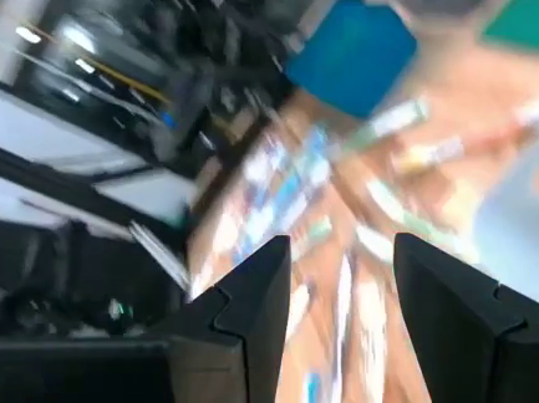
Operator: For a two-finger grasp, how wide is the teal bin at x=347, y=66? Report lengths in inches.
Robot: Probably around 4.3in.
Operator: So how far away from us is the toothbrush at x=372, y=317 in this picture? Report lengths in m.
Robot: It's 0.321m away.
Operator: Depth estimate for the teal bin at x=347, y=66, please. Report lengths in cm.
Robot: Looks like 44.0cm.
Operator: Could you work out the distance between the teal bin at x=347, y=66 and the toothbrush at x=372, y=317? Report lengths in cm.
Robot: Around 26.3cm, point to point.
